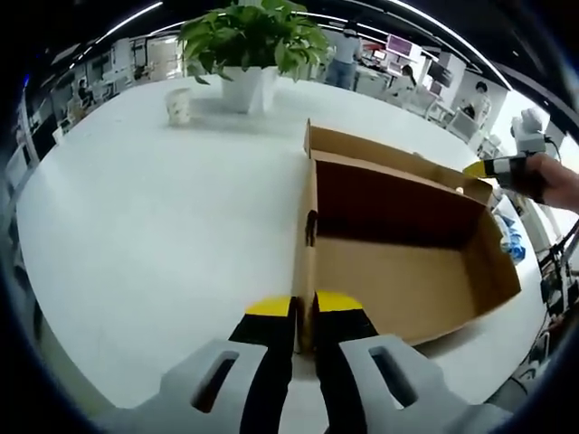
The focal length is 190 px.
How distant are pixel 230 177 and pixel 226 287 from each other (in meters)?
0.162

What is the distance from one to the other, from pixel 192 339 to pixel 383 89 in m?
3.350

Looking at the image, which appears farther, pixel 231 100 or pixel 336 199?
pixel 231 100

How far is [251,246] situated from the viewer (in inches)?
8.00

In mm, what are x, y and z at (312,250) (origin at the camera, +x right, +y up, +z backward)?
(9, -25, -118)

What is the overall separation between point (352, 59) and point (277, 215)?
2.741 m

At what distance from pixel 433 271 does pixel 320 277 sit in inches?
6.38

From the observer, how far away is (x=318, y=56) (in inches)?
14.71

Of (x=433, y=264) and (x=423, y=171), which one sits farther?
(x=423, y=171)

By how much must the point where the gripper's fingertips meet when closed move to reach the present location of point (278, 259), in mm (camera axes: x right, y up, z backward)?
(-18, -2, -73)

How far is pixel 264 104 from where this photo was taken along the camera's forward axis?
0.434 metres

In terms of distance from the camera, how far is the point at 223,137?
341mm

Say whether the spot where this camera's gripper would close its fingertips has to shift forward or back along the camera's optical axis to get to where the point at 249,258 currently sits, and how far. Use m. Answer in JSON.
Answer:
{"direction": "forward", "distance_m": 0.070}

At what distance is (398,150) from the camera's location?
31.0cm

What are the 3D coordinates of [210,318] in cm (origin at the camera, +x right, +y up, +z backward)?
(-8.1, -10.1, -14.4)

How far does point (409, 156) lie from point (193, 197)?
1.235 feet

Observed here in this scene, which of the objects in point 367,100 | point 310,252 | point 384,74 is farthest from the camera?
point 384,74

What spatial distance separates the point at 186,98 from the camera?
13.18 inches

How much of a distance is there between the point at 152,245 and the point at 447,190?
1.191 feet

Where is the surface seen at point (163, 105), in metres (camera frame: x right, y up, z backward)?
(-0.464, 0.364, -0.467)

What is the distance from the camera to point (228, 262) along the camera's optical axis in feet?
0.611

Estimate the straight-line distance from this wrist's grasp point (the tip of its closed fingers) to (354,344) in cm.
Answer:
7.1

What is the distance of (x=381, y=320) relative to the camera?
15.6 centimetres

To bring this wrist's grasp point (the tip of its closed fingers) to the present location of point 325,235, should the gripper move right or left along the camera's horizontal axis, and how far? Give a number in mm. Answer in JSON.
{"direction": "right", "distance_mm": 34}

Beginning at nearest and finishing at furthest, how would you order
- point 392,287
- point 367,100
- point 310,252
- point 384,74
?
point 310,252 < point 392,287 < point 367,100 < point 384,74

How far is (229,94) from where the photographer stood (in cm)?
39.0

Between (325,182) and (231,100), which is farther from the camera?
(231,100)
